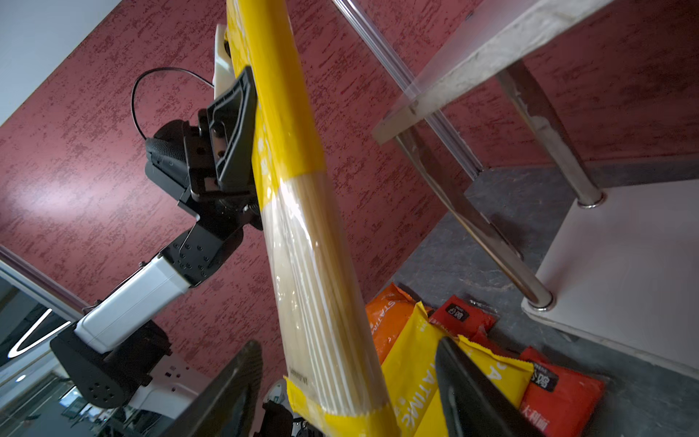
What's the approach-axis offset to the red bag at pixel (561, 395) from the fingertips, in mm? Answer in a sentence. The forward offset of the red bag at pixel (561, 395) from the gripper's fingertips along the tool axis is 82 mm.
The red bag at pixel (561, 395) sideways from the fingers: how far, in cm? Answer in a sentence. To be in line with the red bag at pixel (561, 395), the fingertips should slide 22.4 cm to the right.
